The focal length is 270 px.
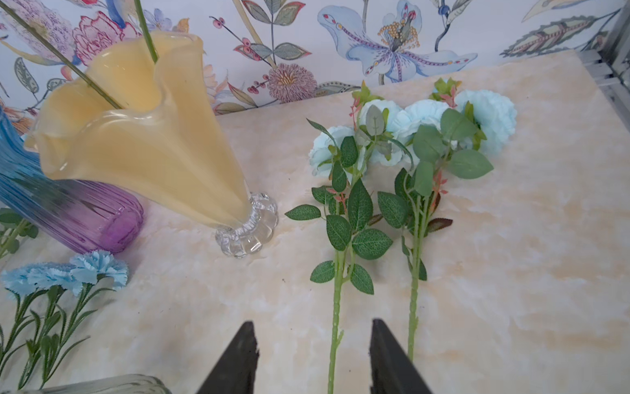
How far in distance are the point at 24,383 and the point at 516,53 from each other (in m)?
0.801

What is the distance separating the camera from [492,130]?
0.997ft

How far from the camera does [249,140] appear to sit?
0.481 m

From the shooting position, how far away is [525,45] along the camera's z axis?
385 mm

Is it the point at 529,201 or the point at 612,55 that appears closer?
the point at 529,201

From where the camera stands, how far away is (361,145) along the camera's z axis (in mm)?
343

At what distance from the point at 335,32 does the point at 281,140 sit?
6.88 inches

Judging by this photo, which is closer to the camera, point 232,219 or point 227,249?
point 232,219

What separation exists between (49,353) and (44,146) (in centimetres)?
32.1

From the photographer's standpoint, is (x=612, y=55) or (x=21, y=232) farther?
(x=21, y=232)

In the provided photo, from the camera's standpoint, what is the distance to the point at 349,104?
451 mm

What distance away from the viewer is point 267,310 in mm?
318

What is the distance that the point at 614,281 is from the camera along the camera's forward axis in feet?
0.788

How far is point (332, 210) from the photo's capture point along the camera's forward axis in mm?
327

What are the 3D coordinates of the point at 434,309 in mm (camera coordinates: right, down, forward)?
(115, 101, 270)

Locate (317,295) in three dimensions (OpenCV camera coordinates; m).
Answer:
(0.002, 0.102, 0.310)

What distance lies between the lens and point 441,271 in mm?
284

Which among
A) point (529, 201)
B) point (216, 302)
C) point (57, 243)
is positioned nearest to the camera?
point (529, 201)

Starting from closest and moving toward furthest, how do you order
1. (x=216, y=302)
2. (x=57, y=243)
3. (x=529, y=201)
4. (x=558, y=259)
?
(x=558, y=259)
(x=529, y=201)
(x=216, y=302)
(x=57, y=243)

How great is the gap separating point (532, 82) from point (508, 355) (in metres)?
0.320

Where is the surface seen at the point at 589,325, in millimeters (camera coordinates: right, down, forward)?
(225, 98, 232)

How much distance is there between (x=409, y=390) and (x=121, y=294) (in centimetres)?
44.8

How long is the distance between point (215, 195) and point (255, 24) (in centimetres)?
27.0
